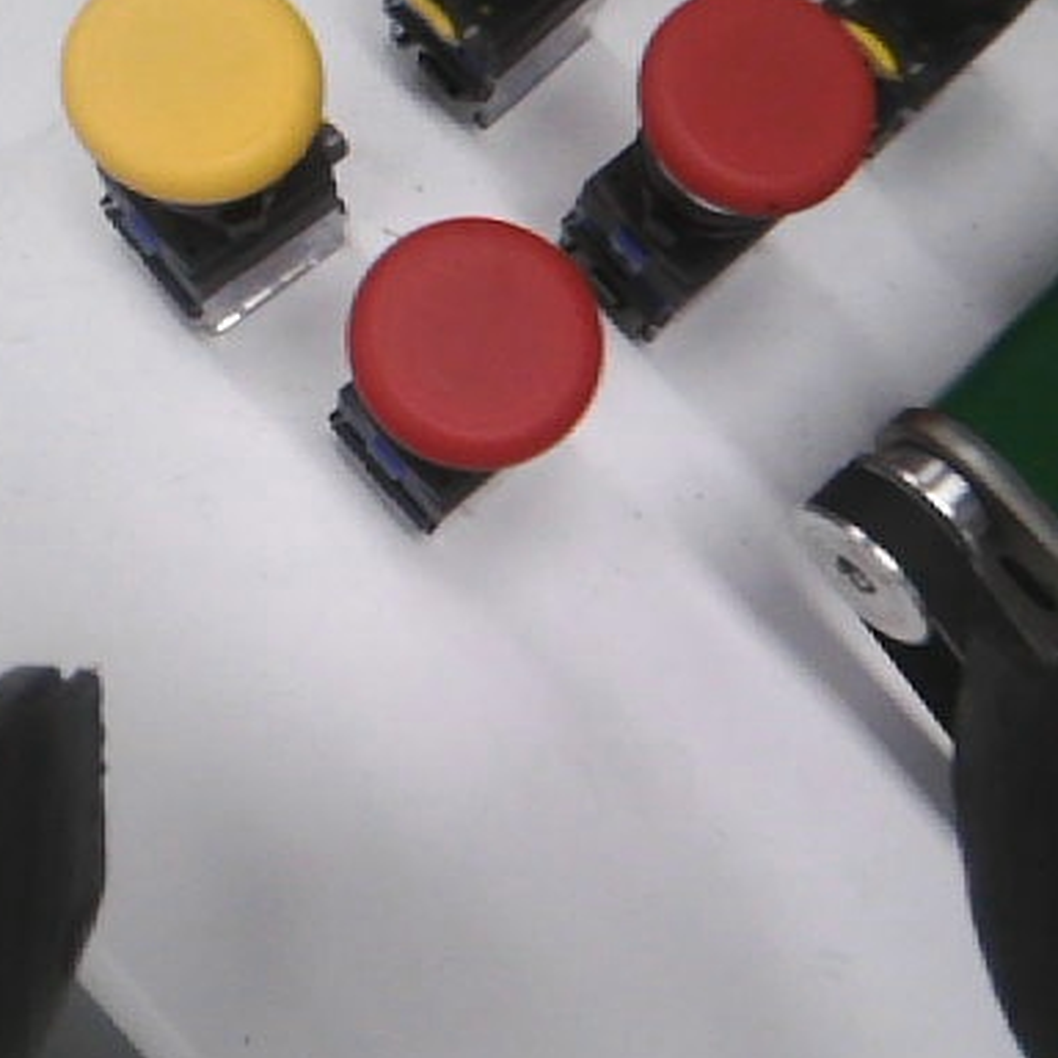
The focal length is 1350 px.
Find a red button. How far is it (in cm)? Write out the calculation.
Location: (472, 323)
Opposite edges: (361, 287), (587, 400)
Apparent size = √((587 - 361)² + (400 - 287)²) = 253 px
True size ≈ 3.7 cm
Depth = focal length · true size / apparent size = 1350 · 3.7 / 253 = 19.7 cm
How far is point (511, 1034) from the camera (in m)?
0.249
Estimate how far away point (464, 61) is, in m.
0.257
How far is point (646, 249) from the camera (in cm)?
24.6
